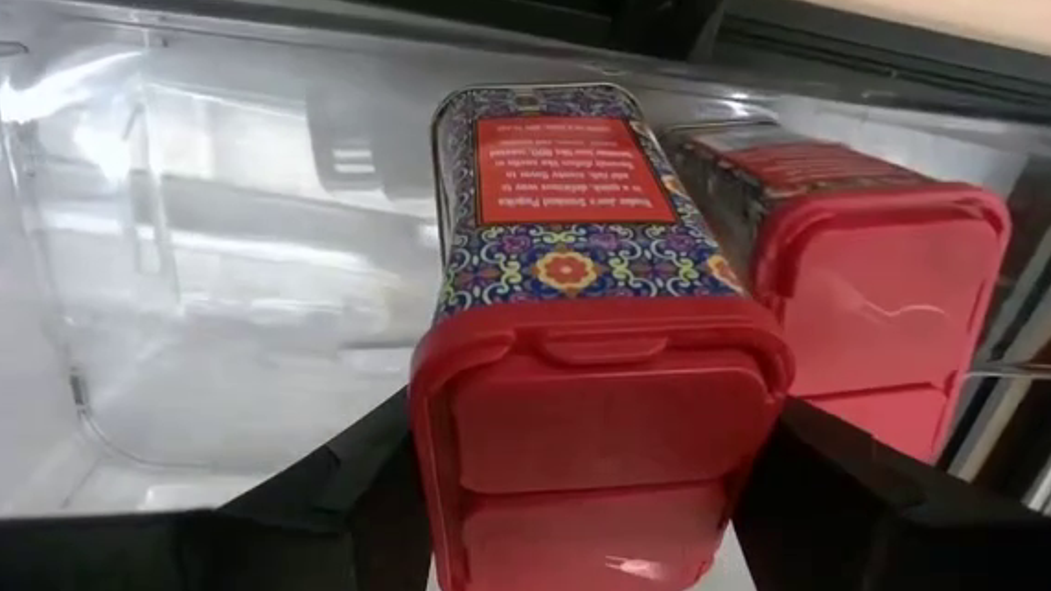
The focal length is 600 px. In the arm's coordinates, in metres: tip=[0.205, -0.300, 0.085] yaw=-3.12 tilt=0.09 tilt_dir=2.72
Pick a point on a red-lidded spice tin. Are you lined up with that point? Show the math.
Red-lidded spice tin: pixel (573, 347)
Going straight down, the gripper lands at: (582, 393)
Gap right in the image ≈ -0.007 m
Gap up in the image ≈ 0.028 m
Image right, in the arm's axes = (cos(yaw), sin(yaw)) = (cos(-3.12), sin(-3.12)) = (-1.000, -0.022)
Image up, in the arm's axes = (-sin(yaw), cos(yaw)) = (0.022, -1.000)
Move = gap right × image right + gap up × image up = -0.007 × (-1.000, -0.022) + 0.028 × (0.022, -1.000) = (0.008, -0.028) m
New position = tip + move = (0.205, -0.300) + (0.008, -0.028) = (0.213, -0.328) m
Distance to move = √(0.008² + (-0.028)²) = 0.029 m
Lined up (within 0.02 m)? 0.029 ≥ 0.02, so no
